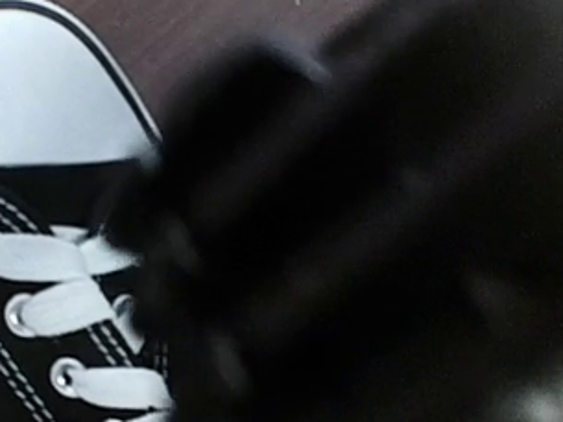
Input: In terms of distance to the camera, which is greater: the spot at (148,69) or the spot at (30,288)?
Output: the spot at (148,69)
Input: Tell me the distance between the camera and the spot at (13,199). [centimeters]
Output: 12.6 centimetres
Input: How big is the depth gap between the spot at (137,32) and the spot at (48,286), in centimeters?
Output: 8.8 centimetres
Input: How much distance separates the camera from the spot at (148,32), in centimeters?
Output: 21.8 centimetres
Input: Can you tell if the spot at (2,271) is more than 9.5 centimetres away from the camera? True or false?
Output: true
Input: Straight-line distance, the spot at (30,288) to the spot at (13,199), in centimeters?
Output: 2.0 centimetres
